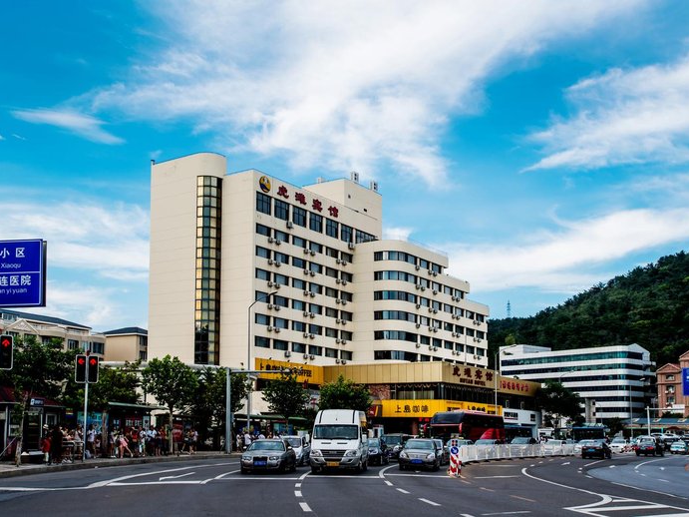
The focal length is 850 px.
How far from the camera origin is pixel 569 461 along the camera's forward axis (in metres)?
58.6

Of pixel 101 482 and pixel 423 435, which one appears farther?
pixel 423 435

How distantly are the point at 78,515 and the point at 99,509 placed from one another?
1.24m

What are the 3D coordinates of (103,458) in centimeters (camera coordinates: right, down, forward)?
(-1210, 1003, 4261)

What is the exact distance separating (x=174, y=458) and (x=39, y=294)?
2045 centimetres

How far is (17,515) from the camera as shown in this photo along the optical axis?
16777mm

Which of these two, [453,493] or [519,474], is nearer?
[453,493]

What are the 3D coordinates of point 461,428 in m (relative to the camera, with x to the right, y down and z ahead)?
(9.23, 13.45, 67.00)

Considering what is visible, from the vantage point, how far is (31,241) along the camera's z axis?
30.6 metres

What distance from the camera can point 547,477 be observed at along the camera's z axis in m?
36.3

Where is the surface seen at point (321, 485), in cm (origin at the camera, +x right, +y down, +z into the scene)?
(-72, 718, 2685)

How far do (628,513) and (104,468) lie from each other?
25.2 m

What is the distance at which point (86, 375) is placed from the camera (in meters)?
37.0

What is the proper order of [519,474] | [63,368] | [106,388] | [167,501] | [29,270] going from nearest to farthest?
1. [167,501]
2. [29,270]
3. [519,474]
4. [63,368]
5. [106,388]

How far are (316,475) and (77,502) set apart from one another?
14.8 m

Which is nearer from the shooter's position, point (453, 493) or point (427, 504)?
point (427, 504)

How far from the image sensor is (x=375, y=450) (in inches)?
1745

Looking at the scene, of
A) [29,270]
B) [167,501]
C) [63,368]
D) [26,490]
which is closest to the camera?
[167,501]

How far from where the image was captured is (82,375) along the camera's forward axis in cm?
3726

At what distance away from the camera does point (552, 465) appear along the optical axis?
50.8 meters

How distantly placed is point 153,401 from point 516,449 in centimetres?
3363

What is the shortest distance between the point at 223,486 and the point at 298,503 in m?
6.86

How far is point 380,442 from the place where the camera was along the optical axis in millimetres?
46301
